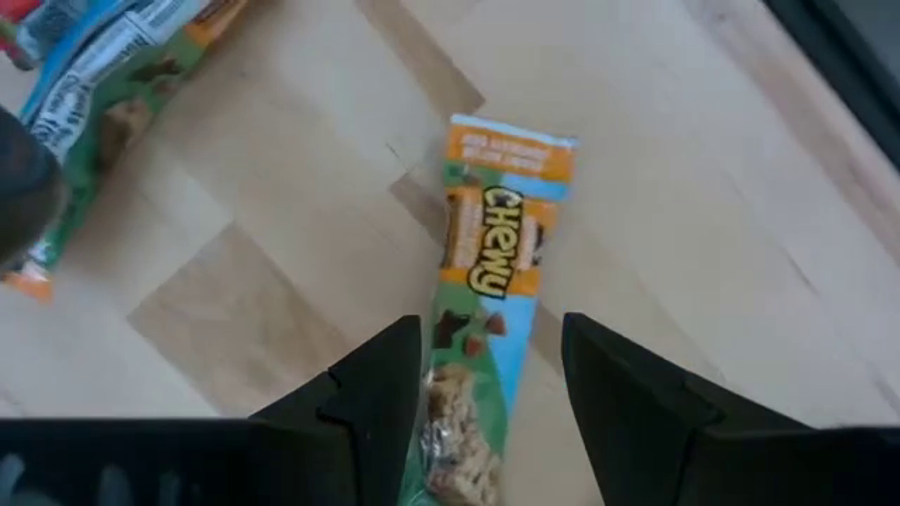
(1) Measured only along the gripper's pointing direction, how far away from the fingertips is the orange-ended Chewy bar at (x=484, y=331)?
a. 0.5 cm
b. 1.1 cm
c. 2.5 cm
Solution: c
